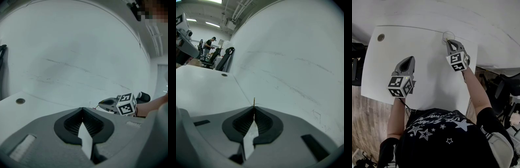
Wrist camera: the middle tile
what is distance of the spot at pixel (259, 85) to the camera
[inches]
~10.5 inches
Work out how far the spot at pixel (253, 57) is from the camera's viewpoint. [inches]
~13.3 inches
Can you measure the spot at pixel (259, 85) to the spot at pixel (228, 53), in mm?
~981 millimetres
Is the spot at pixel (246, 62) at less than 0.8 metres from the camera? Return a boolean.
True
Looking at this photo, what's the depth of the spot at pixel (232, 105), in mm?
~215 millimetres
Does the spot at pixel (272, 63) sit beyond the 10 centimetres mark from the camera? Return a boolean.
True
